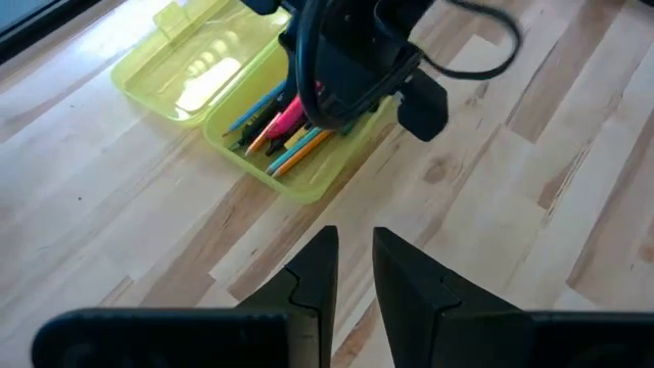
Q1. What distance is pixel 379,149 from the camera at? Use millimeters. A rough figure will do. Digits only.
A1. 356

Q2. What distance is pixel 542,87 from the camera at? Use millimeters. A rough figure will do. Digits only.
A2. 393

Q3. What distance is pixel 306,176 from the camera at? Use millimeters. A rough figure will do. Digits only.
A3. 341

Q4. What distance is pixel 417,149 from the camera at? Use millimeters. A rough figure will do. Digits only.
A4. 357

Q5. What distance is pixel 280,290 from the camera at? Use millimeters. A rough figure will do. Digits only.
A5. 64

Q6. What distance is pixel 146,248 from the camera at? Use millimeters. A rough figure will do. Digits only.
A6. 309

